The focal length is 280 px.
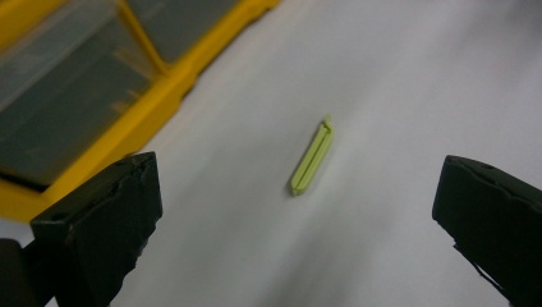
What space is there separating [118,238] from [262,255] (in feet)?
0.418

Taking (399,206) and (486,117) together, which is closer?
(399,206)

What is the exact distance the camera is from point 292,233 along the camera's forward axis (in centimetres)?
18.6

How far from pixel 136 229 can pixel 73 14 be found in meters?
0.136

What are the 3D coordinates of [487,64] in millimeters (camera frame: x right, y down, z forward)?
(182, -75, 231)

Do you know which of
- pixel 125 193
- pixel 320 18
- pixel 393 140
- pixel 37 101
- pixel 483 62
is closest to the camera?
pixel 125 193

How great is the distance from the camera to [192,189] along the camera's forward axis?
20.6 cm

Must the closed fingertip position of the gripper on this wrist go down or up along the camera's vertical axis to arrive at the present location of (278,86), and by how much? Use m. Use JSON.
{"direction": "up", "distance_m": 0.066}

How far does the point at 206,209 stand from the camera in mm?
199

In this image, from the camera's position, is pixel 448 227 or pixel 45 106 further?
pixel 45 106

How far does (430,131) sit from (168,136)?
0.678 ft

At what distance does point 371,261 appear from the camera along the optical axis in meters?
0.174

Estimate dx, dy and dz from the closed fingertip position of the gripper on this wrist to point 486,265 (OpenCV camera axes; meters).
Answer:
(0.047, 0.022, -0.041)

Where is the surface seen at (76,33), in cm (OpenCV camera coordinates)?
(-10.5, -6.4, 14.8)

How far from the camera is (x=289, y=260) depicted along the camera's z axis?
0.587 feet

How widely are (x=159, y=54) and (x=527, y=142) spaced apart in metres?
0.277

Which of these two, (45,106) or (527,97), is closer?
(45,106)

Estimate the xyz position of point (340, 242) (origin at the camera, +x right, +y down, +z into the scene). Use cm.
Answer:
(4.5, 5.8, 18.1)

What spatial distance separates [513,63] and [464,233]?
23.0 centimetres

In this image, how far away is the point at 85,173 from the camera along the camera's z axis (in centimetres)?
19.3

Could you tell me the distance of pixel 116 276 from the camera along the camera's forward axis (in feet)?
0.218

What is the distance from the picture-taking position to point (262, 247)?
0.184 metres

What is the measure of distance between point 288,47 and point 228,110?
8.5cm

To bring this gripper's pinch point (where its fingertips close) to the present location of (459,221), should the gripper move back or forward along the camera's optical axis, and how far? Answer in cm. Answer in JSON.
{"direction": "back", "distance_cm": 3.3}

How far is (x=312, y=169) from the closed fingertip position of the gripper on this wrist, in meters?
0.081

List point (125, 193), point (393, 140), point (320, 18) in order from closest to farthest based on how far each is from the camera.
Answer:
1. point (125, 193)
2. point (393, 140)
3. point (320, 18)

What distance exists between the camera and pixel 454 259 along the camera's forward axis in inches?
6.70
